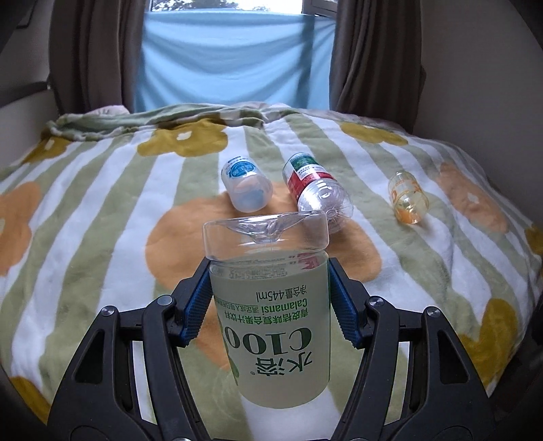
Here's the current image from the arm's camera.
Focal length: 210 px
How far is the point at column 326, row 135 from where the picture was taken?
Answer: roughly 49.6 cm
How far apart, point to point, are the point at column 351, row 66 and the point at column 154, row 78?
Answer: roughly 92.9 cm
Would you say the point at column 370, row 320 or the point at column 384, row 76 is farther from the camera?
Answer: the point at column 384, row 76
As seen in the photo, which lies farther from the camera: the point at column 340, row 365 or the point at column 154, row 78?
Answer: the point at column 154, row 78
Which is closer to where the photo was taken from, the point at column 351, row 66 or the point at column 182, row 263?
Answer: the point at column 182, row 263
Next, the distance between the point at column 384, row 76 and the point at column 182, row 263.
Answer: roughly 111.0 cm
